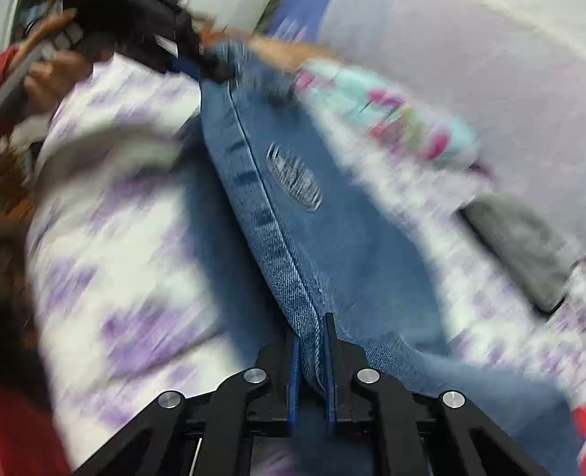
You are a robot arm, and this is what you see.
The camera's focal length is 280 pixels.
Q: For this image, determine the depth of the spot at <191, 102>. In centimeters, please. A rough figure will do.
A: 35
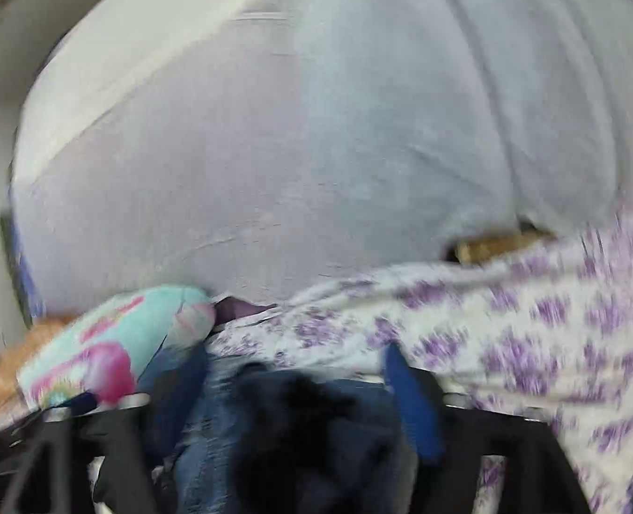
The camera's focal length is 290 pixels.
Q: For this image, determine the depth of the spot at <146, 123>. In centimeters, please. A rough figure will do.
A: 49
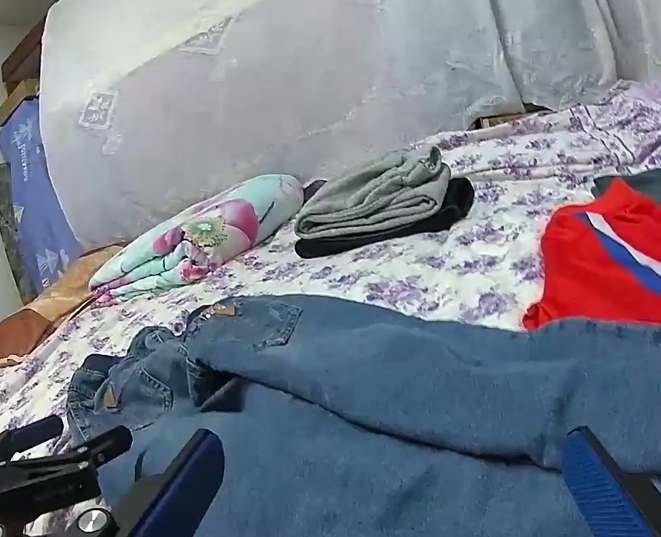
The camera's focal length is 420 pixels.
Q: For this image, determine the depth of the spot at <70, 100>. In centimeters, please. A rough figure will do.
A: 116
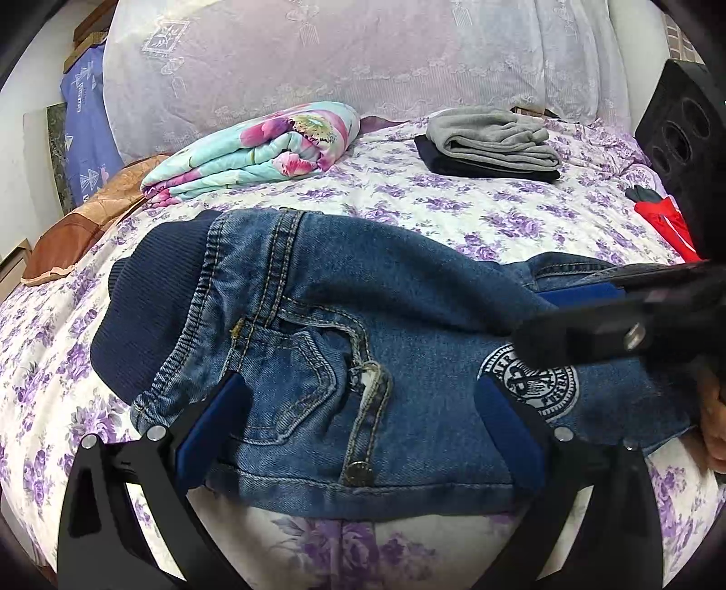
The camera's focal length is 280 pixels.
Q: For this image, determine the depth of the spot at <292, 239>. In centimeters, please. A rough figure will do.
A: 12
